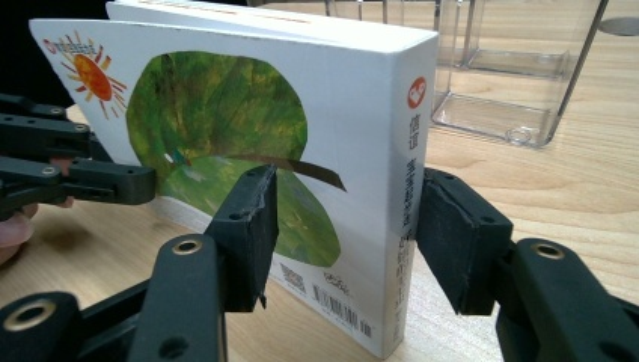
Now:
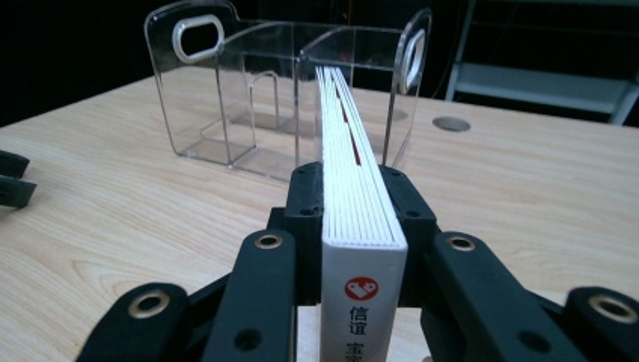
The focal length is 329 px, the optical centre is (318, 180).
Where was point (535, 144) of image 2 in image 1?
out of view
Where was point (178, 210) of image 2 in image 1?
hidden
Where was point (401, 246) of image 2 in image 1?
moved
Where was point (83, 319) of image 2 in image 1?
hidden
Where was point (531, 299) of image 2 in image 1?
on the gripper
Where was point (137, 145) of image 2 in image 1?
hidden
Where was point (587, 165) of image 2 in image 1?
out of view
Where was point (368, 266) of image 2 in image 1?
moved
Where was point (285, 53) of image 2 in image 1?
out of view
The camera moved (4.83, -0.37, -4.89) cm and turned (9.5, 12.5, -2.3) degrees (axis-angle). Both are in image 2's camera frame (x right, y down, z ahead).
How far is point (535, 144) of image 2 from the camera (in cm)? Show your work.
In image 1: out of view, so can't triangulate
Estimated depth ≈ 39.6 cm
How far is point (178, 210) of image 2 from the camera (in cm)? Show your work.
In image 1: hidden, so can't triangulate
Estimated depth ≈ 29.3 cm
